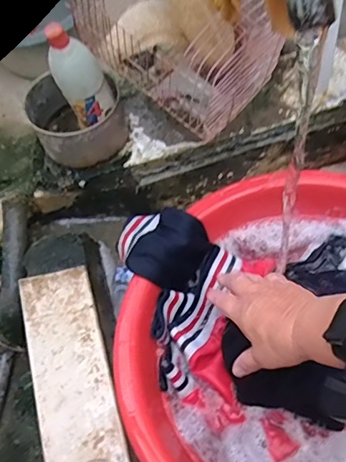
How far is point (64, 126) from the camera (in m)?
0.66
